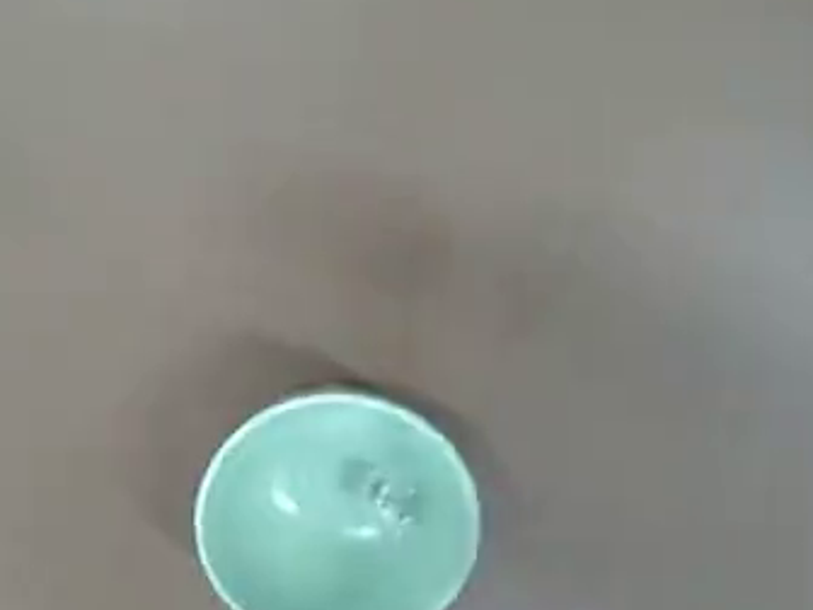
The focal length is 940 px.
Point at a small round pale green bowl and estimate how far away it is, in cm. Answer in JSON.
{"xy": [339, 521], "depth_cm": 44.5}
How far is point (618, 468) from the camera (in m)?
0.451
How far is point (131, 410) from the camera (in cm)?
44.4
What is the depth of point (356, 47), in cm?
39.7
